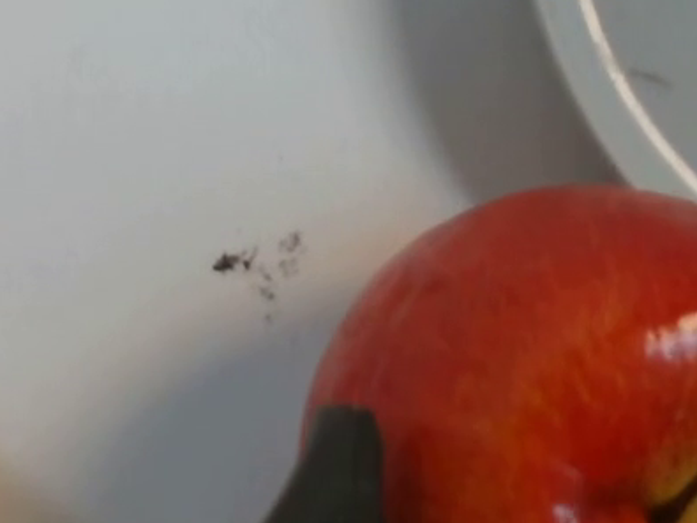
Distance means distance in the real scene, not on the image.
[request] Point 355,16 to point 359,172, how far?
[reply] Approximately 2.9 centimeters
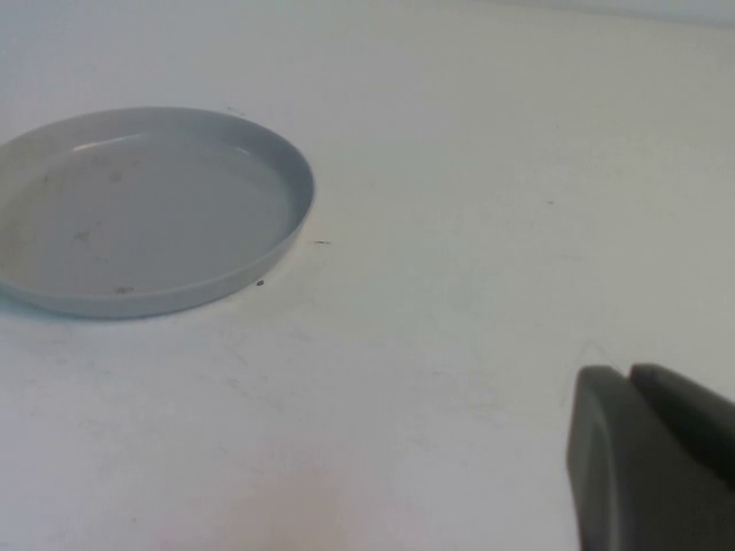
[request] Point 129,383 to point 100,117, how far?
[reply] Approximately 23.2 centimeters
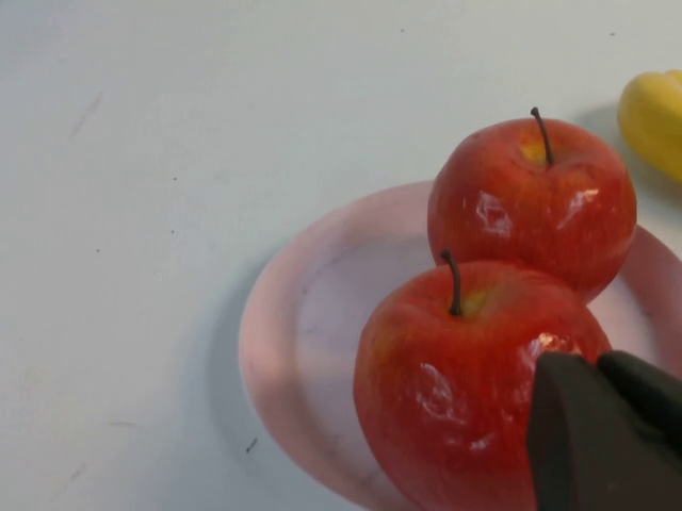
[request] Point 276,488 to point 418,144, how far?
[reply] Approximately 22.6 centimeters
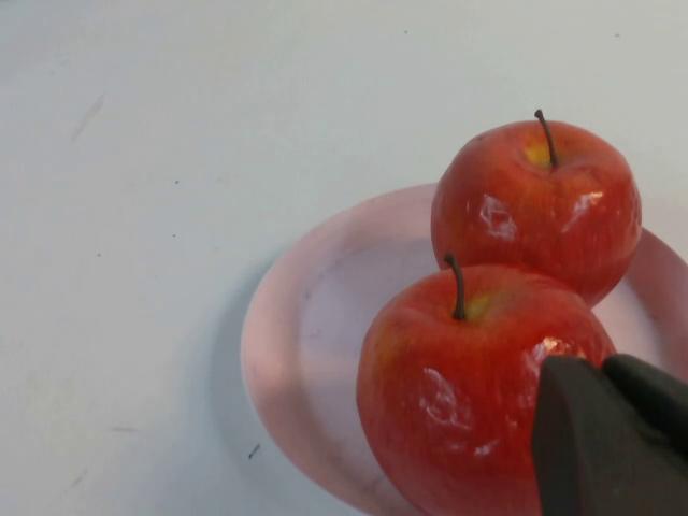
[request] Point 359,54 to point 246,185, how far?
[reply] Approximately 16.4 centimeters
